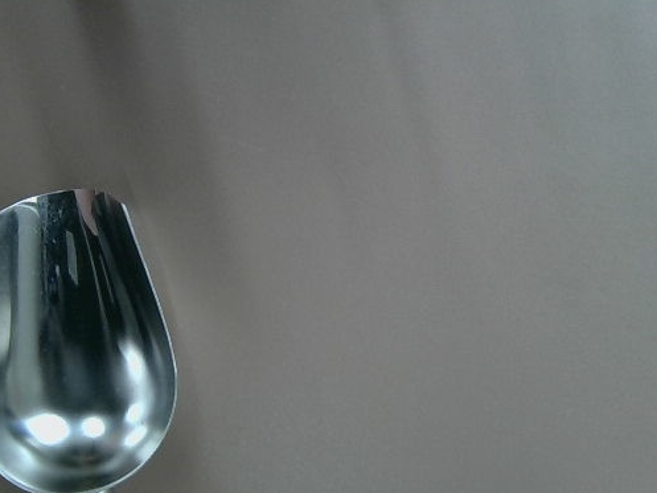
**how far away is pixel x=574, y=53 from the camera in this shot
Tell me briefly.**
The estimated depth of pixel x=574, y=53 from the camera is 347 mm.

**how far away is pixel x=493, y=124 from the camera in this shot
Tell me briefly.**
The estimated depth of pixel x=493, y=124 from the camera is 343 mm.

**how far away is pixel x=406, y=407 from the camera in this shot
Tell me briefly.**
The estimated depth of pixel x=406, y=407 from the camera is 343 mm.

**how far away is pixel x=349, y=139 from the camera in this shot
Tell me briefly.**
The estimated depth of pixel x=349, y=139 from the camera is 335 mm.

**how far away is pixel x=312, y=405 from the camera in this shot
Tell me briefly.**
The estimated depth of pixel x=312, y=405 from the camera is 337 mm.

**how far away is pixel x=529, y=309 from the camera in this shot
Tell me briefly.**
The estimated depth of pixel x=529, y=309 from the camera is 349 mm.

